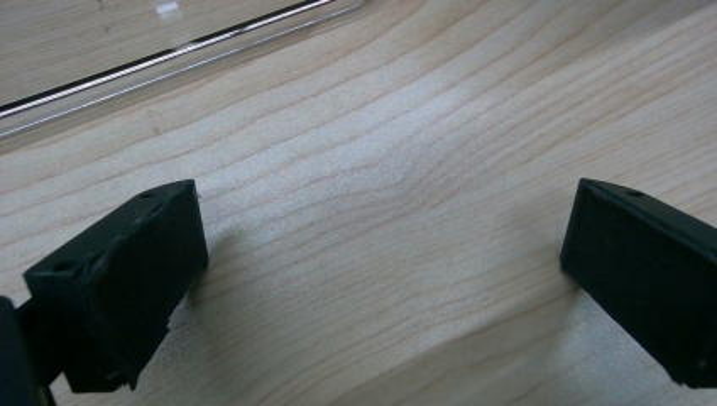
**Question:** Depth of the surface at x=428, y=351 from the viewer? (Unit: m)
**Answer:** 0.091

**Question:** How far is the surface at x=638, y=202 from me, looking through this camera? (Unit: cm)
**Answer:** 7.0

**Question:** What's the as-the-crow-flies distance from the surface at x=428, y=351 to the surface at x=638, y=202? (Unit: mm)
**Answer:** 56

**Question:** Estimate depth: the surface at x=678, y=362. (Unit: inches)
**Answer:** 2.4

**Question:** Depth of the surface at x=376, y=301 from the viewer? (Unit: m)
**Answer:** 0.095

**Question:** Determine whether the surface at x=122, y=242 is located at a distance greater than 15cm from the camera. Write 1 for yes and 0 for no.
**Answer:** 0

